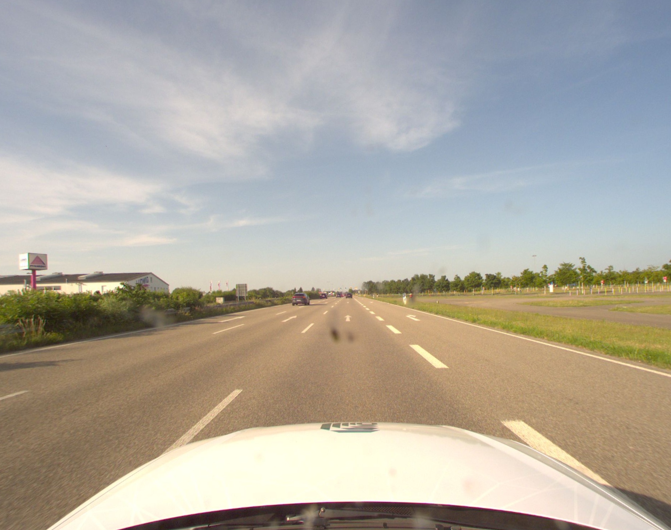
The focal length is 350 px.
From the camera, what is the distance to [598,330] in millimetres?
11844

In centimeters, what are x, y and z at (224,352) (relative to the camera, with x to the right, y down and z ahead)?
(-289, 227, 898)

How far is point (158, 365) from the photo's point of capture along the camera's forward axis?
297 inches

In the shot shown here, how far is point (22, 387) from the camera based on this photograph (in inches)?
229

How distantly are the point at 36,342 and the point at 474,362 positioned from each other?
1255 centimetres

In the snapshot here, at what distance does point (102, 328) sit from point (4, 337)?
10.7ft

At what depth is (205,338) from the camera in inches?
470

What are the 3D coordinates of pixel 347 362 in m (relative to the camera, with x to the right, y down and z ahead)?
(0.27, 2.11, 7.42)

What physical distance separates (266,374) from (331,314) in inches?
695

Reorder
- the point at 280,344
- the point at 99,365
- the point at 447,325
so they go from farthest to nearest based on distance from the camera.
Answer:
1. the point at 447,325
2. the point at 280,344
3. the point at 99,365

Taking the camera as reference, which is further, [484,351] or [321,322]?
[321,322]

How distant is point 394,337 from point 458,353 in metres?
3.26

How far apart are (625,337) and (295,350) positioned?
394 inches

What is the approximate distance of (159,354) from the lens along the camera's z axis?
8.81 meters

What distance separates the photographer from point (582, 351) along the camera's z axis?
828 centimetres

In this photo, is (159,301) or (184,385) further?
(159,301)

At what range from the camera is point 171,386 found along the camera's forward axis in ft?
18.7

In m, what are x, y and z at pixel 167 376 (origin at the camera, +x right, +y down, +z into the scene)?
(-3.09, 2.04, 6.32)

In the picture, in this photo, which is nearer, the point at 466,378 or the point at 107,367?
the point at 466,378

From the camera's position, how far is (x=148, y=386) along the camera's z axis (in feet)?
18.8

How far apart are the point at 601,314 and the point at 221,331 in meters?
27.8

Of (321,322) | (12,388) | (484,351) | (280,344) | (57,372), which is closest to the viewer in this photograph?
(12,388)

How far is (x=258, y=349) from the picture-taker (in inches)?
369
